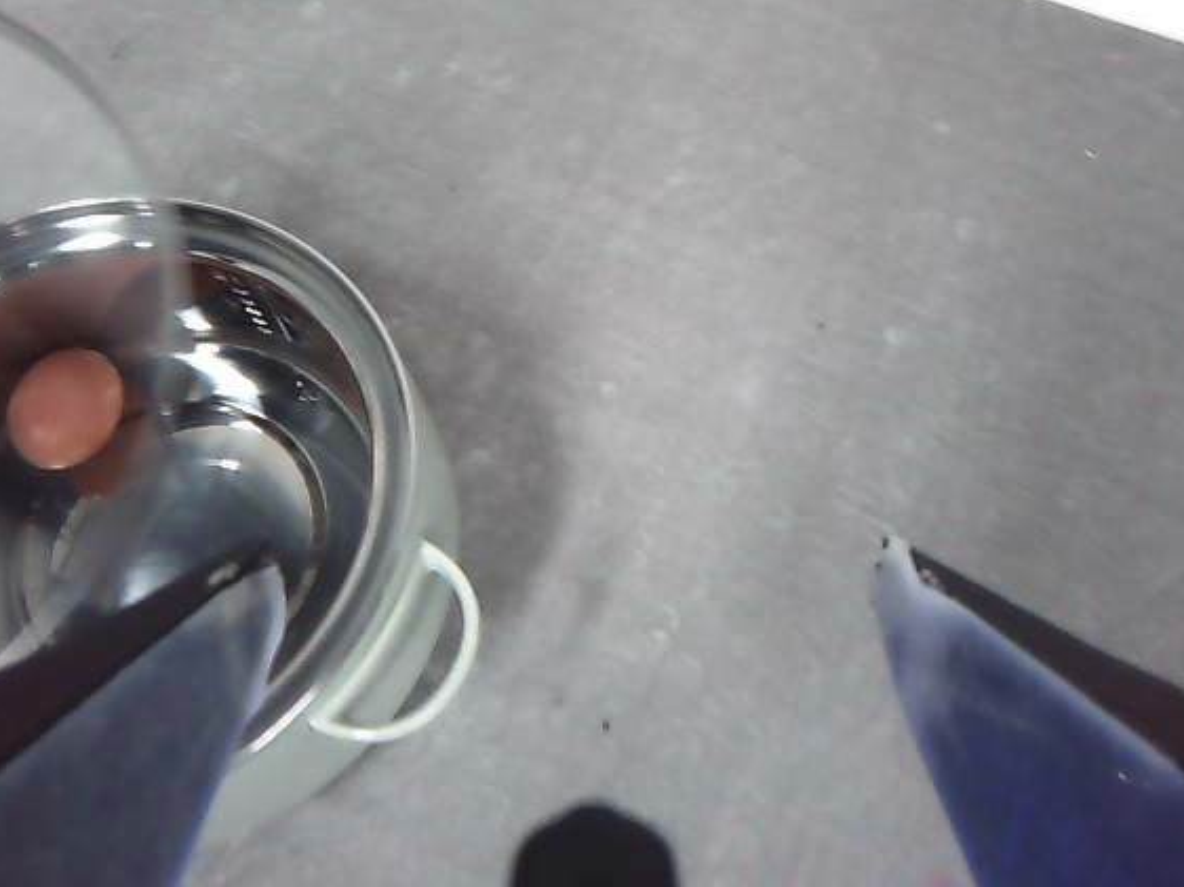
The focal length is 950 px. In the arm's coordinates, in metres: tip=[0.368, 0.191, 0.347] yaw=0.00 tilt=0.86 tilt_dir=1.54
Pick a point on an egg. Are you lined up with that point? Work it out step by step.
Egg: pixel (64, 405)
Spot straight below the gripper: (539, 782)
Offset right in the picture ≈ -0.208 m
Offset up in the picture ≈ 0.139 m
Picture right, in the arm's axes = (cos(yaw), sin(yaw)) = (cos(0.00), sin(0.00)) = (1.000, 0.000)
Picture up, in the arm's axes = (-sin(yaw), cos(yaw)) = (0.000, 1.000)
Move = offset right · picture right + offset up · picture up = -0.208 · (1.000, 0.000) + 0.139 · (0.000, 1.000) = (-0.208, 0.139) m
Target = tip + move = (0.368, 0.191) + (-0.208, 0.139) = (0.160, 0.330) m
Distance to move = √((-0.208)² + 0.139²) = 0.250 m
Lined up (within 0.02 m)? 0.250 ≥ 0.02, so no
